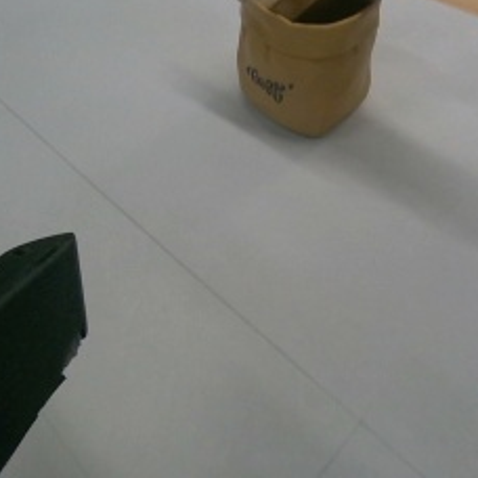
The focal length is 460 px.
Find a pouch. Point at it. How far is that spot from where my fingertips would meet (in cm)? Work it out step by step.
Where the fingertips would meet: at (301, 252), depth: about 11.2 cm
Pouch: at (305, 61), depth: about 24.1 cm
Ahead = object depth - fingertip depth = 24.1 - 11.2 = 12.9 cm
Right of the fingertips: about 1.2 cm
Down from the fingertips: about -9.3 cm
Total distance = sqrt(ahead^2 + right^2 + down^2) = sqrt(12.9^2 + 1.2^2 + (-9.3)^2) = 15.9 cm
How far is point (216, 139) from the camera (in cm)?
29.2
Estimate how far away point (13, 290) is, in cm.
6.8
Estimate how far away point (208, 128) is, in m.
0.297
